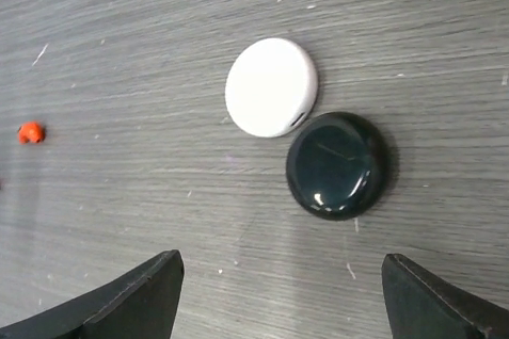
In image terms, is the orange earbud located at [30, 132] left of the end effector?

yes

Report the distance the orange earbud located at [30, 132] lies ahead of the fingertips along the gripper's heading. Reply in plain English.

Moving straight along its axis, the tool tip reaches the level of the orange earbud located at [30, 132] after 6.9 in.

